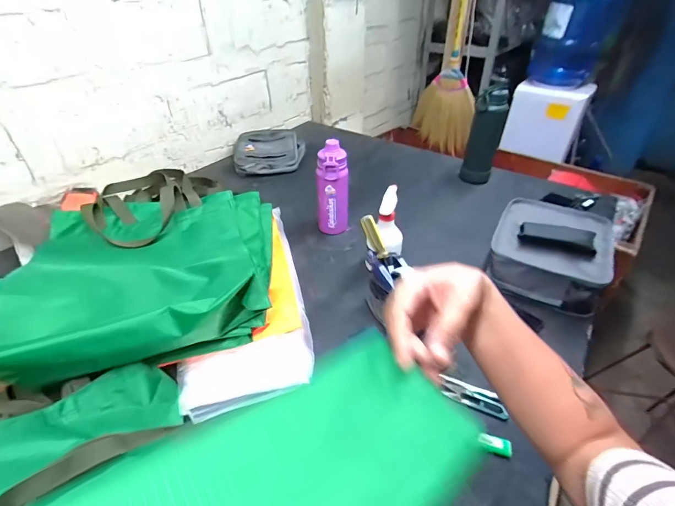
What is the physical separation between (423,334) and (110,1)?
112.8 cm

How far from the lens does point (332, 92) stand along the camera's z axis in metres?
1.547

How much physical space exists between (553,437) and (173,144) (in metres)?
1.243

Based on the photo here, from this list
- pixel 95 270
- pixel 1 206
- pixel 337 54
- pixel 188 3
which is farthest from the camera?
pixel 337 54

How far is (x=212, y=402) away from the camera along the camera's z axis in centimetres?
56.9

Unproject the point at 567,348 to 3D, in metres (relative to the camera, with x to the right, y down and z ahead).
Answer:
(0.443, 0.184, 0.685)

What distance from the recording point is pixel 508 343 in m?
0.354

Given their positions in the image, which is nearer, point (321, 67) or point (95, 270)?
point (95, 270)

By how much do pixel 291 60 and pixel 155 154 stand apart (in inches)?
26.05

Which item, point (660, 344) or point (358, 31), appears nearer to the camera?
point (660, 344)

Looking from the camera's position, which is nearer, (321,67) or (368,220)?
(368,220)

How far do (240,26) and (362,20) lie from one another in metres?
0.597

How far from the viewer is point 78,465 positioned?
1.380 feet

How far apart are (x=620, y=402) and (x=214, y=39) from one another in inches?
76.98

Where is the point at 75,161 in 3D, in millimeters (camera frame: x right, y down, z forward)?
(-716, -249, 975)

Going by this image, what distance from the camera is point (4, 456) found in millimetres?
469

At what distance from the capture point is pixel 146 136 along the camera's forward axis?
1095 mm

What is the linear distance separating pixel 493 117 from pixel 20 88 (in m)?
1.211

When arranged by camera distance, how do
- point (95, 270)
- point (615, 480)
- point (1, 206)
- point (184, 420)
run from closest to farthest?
point (615, 480) → point (184, 420) → point (95, 270) → point (1, 206)

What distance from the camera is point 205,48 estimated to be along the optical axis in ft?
3.737

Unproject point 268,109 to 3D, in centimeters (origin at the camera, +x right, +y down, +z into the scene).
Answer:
(-27.3, -57.2, 142.1)

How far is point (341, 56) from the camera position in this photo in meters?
1.485

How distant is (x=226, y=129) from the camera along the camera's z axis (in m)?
1.319
